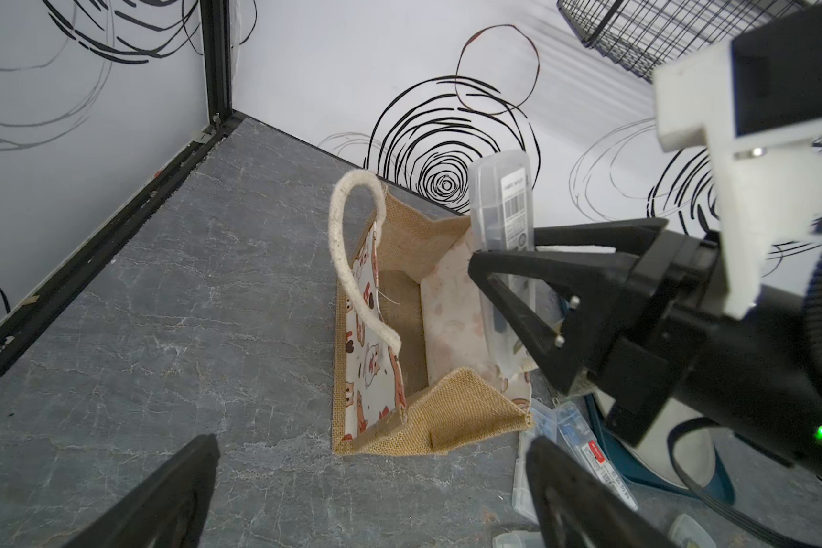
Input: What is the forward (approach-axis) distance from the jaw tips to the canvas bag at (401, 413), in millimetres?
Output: 94 millimetres.
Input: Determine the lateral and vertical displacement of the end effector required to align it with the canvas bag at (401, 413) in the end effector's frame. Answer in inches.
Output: 0.8 inches to the right; 4.0 inches down.
